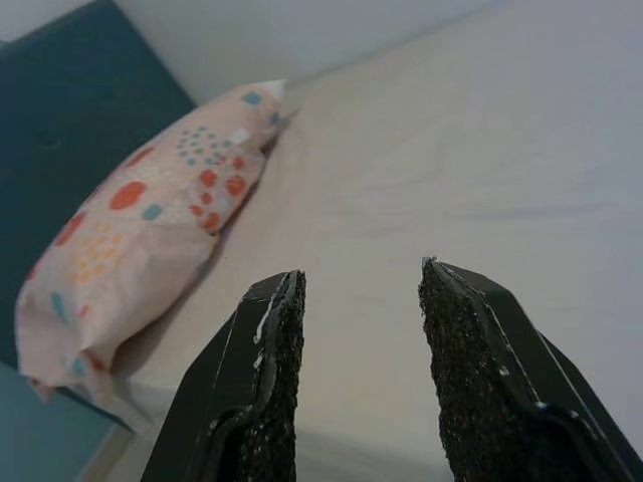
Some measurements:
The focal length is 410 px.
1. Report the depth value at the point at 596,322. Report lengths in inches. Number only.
11.4
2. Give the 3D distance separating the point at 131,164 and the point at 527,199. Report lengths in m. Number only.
0.621
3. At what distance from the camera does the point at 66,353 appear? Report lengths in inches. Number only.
22.1
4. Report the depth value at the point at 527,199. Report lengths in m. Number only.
0.403
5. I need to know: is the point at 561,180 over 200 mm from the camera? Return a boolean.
True
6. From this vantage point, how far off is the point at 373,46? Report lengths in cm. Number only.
97.1
